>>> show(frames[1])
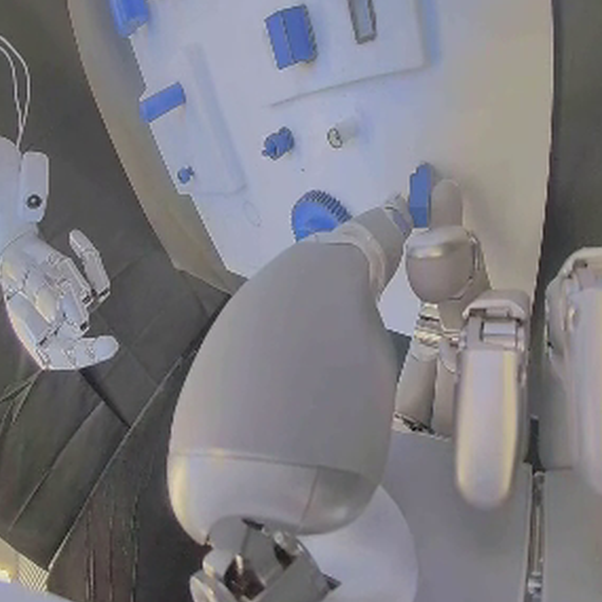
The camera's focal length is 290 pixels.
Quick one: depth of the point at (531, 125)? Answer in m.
approximately 0.079 m
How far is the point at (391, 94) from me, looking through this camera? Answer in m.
approximately 0.117 m
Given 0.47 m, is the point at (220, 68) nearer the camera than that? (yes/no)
yes
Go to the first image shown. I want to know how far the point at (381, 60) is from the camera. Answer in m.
approximately 0.104 m
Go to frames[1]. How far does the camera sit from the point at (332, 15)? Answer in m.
approximately 0.106 m
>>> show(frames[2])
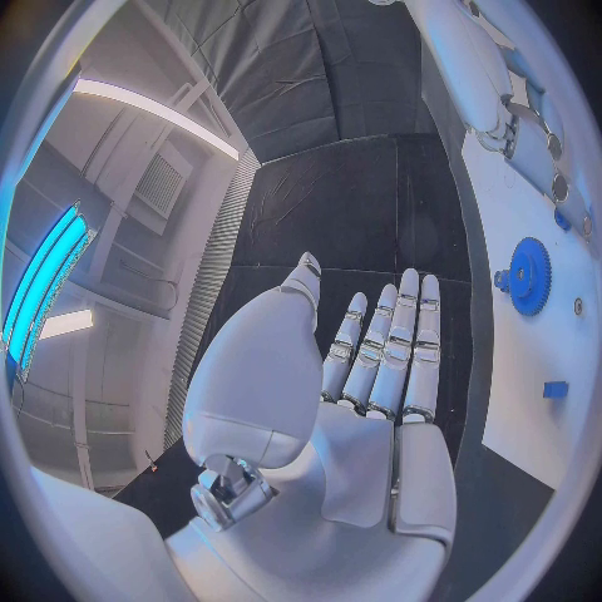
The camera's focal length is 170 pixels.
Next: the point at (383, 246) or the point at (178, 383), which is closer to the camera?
the point at (383, 246)
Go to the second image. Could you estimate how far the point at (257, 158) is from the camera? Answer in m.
approximately 1.232 m
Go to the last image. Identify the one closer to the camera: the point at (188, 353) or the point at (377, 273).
the point at (377, 273)
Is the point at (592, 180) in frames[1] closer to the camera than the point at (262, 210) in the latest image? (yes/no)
yes
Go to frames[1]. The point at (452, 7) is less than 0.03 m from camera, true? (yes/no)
no
